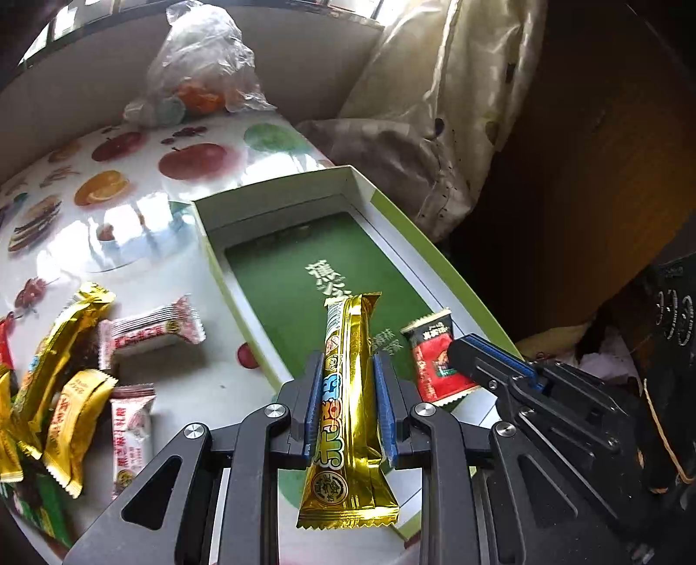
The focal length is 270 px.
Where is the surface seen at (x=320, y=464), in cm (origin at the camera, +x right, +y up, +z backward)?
(-0.9, -6.4, -8.4)

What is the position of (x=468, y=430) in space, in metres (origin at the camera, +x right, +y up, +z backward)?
(0.039, -0.044, -0.070)

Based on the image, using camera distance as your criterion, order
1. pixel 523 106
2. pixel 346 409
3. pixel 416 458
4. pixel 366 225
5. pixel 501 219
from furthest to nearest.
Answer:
pixel 501 219
pixel 523 106
pixel 366 225
pixel 346 409
pixel 416 458

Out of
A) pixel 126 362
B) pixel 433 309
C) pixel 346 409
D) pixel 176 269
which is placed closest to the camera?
pixel 346 409

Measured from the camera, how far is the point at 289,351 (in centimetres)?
15.9

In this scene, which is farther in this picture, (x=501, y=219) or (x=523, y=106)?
(x=501, y=219)

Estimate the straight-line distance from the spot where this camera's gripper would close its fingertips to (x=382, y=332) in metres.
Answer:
0.06

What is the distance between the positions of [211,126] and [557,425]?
17.75 inches

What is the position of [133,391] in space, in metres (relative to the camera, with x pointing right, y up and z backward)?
(-0.117, -0.055, -0.105)

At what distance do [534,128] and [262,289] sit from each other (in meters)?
0.69

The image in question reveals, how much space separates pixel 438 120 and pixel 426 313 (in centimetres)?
41.4

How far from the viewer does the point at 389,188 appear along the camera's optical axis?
1.681 ft

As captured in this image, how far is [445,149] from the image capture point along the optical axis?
444 millimetres

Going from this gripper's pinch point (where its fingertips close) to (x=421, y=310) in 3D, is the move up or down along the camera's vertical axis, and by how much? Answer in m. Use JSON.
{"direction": "up", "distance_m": 0.020}

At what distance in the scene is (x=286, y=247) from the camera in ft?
0.66

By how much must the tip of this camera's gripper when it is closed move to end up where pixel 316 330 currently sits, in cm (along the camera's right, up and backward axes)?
(-1.9, 1.0, -4.1)

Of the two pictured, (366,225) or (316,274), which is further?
(366,225)

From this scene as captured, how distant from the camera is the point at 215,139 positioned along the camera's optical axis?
270 millimetres

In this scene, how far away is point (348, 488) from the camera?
77mm

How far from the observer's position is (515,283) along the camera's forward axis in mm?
739

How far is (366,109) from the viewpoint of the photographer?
0.51 m

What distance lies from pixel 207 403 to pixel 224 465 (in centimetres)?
7.7

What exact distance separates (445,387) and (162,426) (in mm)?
167

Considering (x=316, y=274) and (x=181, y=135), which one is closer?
(x=316, y=274)

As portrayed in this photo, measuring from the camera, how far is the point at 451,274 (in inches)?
7.59

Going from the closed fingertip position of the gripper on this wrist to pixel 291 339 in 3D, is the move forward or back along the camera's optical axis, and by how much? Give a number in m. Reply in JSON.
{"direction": "forward", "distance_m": 0.033}

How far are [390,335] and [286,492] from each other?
124mm
